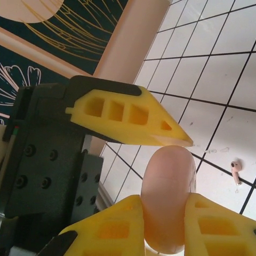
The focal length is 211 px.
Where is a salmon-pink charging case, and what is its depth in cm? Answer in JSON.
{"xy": [167, 171], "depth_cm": 8.9}
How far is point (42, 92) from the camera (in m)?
0.117
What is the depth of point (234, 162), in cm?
30.1
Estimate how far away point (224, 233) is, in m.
0.069
